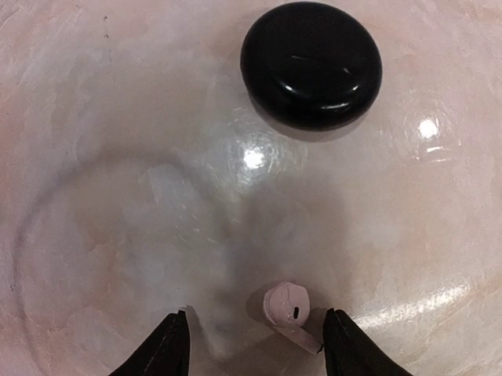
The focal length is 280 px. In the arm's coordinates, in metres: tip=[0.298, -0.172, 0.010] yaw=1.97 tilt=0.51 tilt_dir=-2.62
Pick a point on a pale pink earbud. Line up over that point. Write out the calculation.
Pale pink earbud: at (284, 304)
Going straight down, the gripper lands at: (255, 320)
Offset right in the image ~ 0.011 m
Offset up in the image ~ 0.011 m
Image right, in the arm's axes = (cos(yaw), sin(yaw)) = (cos(1.97), sin(1.97)) = (-0.389, 0.921)
Image up, in the arm's axes = (-sin(yaw), cos(yaw)) = (-0.921, -0.389)
Move = offset right * image right + offset up * image up = 0.011 * (-0.389, 0.921) + 0.011 * (-0.921, -0.389) = (-0.014, 0.006) m
Target = tip + move = (0.298, -0.172) + (-0.014, 0.006) = (0.284, -0.166) m
Length of the move = sqrt((-0.014)**2 + 0.006**2) = 0.015 m
Lined up to begin with (within 0.02 m)? 0.015 < 0.02, so yes
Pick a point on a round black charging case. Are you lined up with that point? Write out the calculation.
Round black charging case: at (311, 63)
Going straight down, the gripper lands at: (255, 320)
Offset right in the image ~ 0.021 m
Offset up in the image ~ 0.090 m
Image right, in the arm's axes = (cos(yaw), sin(yaw)) = (cos(1.97), sin(1.97)) = (-0.389, 0.921)
Image up, in the arm's axes = (-sin(yaw), cos(yaw)) = (-0.921, -0.389)
Move = offset right * image right + offset up * image up = 0.021 * (-0.389, 0.921) + 0.090 * (-0.921, -0.389) = (-0.091, -0.016) m
Target = tip + move = (0.298, -0.172) + (-0.091, -0.016) = (0.207, -0.188) m
Length of the move = sqrt((-0.091)**2 + (-0.016)**2) = 0.092 m
Lined up (within 0.02 m)? 0.092 >= 0.02, so no
